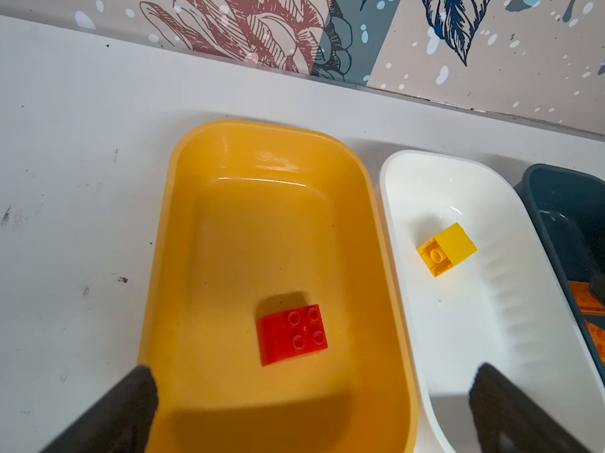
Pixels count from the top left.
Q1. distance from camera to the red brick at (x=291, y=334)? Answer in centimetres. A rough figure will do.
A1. 24 cm

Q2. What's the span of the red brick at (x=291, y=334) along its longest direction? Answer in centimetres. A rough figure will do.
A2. 5 cm

